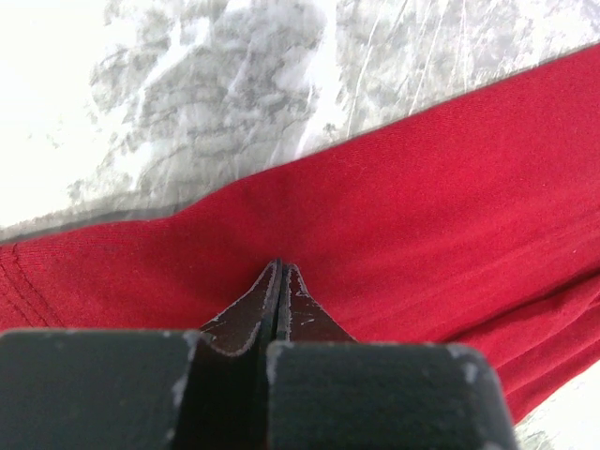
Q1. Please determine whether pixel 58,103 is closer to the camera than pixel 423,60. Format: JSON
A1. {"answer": true}

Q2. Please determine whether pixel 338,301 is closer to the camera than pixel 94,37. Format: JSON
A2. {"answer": false}

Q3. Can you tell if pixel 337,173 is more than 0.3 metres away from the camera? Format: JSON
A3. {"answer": false}

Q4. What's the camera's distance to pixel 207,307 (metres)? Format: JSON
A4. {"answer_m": 0.145}

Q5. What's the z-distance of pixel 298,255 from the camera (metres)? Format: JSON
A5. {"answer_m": 0.154}

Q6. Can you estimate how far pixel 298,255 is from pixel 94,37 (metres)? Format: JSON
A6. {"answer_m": 0.101}

